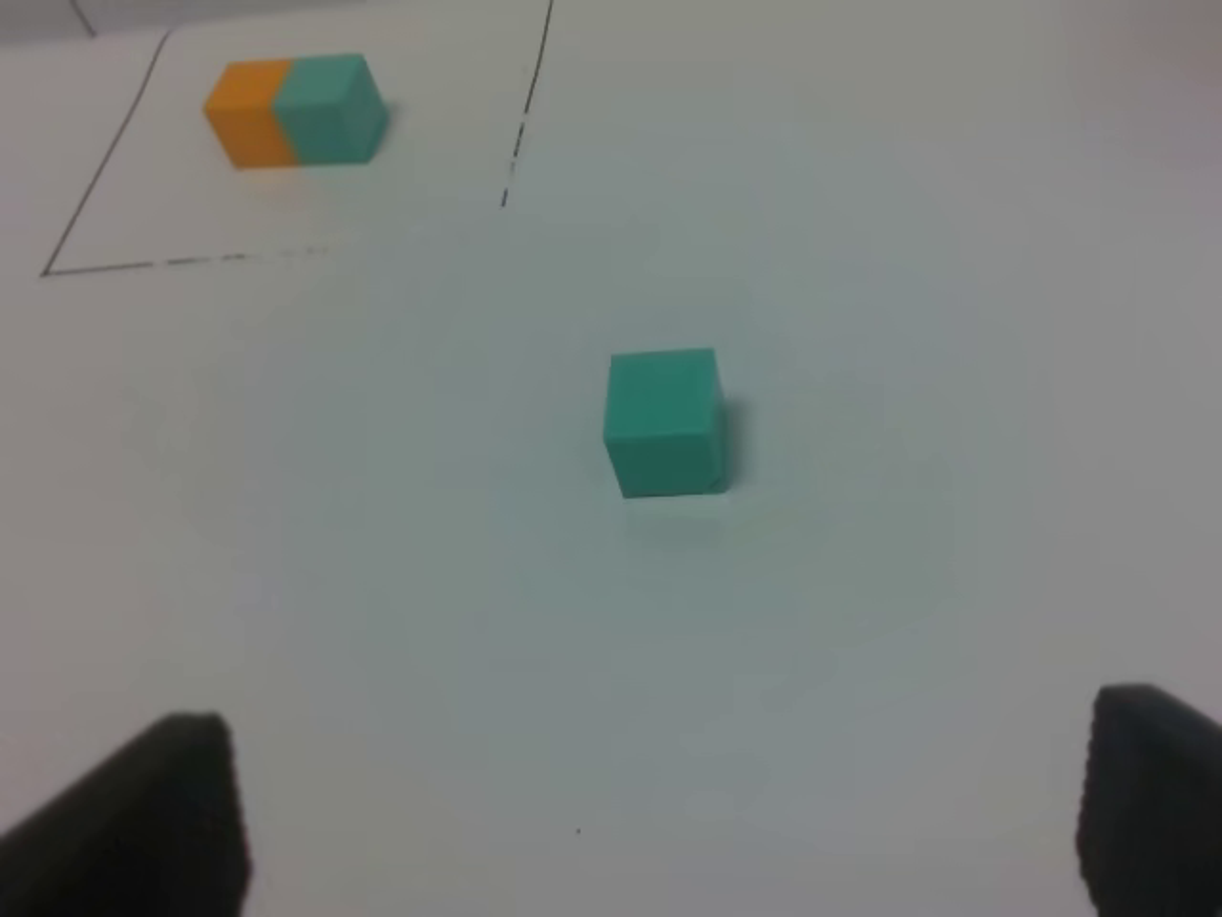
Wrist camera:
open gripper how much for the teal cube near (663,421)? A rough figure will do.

4 centimeters.

